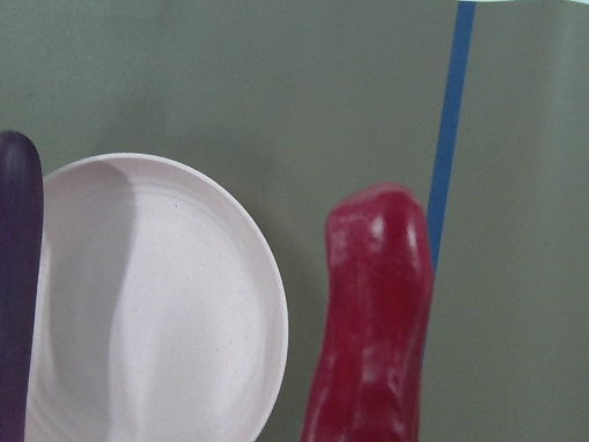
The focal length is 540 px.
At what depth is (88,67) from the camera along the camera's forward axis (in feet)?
1.193

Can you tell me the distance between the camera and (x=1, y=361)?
0.958 feet

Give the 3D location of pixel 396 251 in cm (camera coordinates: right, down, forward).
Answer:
(2.7, 0.8, 14.4)

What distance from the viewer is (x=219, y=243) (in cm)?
32.7

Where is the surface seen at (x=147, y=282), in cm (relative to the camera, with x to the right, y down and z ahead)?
(-9.0, 3.8, 33.5)

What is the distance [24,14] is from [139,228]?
17.7 cm

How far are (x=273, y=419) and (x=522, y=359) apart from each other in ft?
0.483

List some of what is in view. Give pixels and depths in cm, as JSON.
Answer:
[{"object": "red chili pepper", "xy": [370, 326], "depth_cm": 14.3}, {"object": "pink plate", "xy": [166, 316], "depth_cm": 33.1}]

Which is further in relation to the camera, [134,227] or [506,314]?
[134,227]

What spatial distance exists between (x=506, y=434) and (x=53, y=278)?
0.286 meters

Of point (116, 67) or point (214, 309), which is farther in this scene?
point (116, 67)

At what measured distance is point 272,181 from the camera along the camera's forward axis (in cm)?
33.3

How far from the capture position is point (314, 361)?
318mm

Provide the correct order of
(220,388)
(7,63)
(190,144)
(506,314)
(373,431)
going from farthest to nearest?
(7,63)
(190,144)
(220,388)
(506,314)
(373,431)

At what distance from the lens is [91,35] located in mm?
366

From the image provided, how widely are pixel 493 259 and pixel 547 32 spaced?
0.447ft

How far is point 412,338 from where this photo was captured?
14.3 cm

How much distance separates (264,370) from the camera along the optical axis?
31.0cm
